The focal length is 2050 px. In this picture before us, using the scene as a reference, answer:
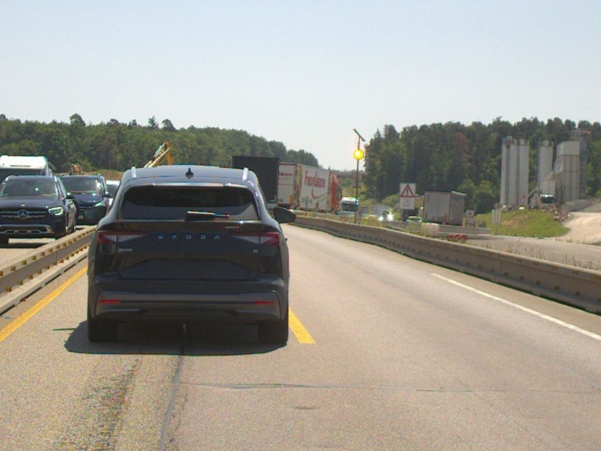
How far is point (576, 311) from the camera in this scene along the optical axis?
25735 millimetres

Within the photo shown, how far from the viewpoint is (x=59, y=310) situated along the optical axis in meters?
22.7

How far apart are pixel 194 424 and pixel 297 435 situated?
743 mm

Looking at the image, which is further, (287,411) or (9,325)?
(9,325)

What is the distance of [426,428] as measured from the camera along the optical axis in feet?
41.3

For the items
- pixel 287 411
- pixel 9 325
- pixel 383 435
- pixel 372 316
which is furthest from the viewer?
pixel 372 316

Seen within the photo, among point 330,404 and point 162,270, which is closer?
point 330,404

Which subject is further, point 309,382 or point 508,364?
point 508,364

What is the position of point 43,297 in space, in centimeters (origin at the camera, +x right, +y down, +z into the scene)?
(-312, 87, 2482)

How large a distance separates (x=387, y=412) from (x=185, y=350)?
4.69 metres

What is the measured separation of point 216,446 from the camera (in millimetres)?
11671

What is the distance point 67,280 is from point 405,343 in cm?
1115

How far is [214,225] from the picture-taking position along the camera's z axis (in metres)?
17.0

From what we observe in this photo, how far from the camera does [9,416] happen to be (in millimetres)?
12839

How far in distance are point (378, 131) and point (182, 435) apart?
2293 inches

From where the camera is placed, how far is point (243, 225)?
17.1 metres

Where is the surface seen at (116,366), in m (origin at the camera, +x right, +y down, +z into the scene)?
(-1.47, 1.12, 16.38)

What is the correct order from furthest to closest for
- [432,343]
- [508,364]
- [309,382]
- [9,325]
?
[9,325]
[432,343]
[508,364]
[309,382]

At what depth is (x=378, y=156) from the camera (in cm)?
7010

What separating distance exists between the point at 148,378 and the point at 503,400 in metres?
2.74

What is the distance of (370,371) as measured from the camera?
53.7ft

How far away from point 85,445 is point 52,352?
5.91m

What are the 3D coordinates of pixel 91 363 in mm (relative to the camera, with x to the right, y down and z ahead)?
(-1674, 1104, 16384)
